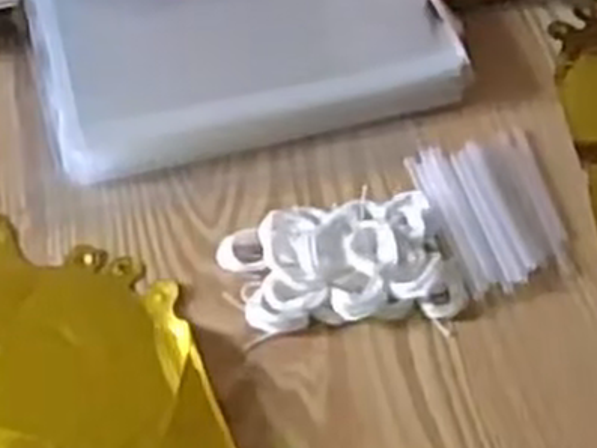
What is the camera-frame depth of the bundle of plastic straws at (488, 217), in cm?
56.5
